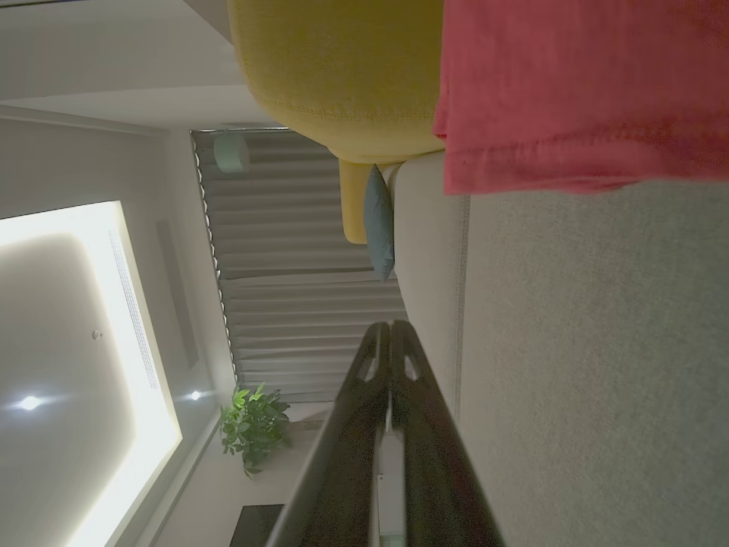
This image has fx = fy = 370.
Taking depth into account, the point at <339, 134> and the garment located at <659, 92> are 54 centimetres apart.
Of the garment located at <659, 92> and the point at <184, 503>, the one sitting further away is the point at <184, 503>.
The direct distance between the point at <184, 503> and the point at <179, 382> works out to 112 centimetres.
